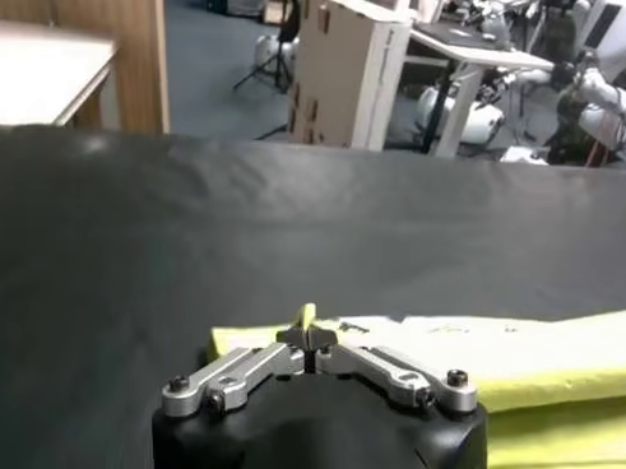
<question>Checking: how far is pixel (28, 363) from my camera right now?</question>
<answer>Its depth is about 10.0 in.</answer>
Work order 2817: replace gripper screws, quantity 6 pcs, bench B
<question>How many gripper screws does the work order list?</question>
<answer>6 pcs</answer>
<question>In this picture, how far from the camera is pixel (188, 112)?</question>
<answer>109.0 in from the camera.</answer>
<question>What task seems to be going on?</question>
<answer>The robot seems to be handling or folding a piece of yellow and white fabric.</answer>
<question>Depth comparison between the spot at (543, 370) and pixel (309, 80): which is farther?</question>
<answer>pixel (309, 80)</answer>
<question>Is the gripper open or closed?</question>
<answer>The gripper is closed, with a bit of yellow material pinched at its tips.</answer>
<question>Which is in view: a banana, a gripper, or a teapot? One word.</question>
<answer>Gripper</answer>
<question>depth check: pixel (319, 177) beyond pixel (536, 263)? Yes or no?</question>
<answer>Yes</answer>
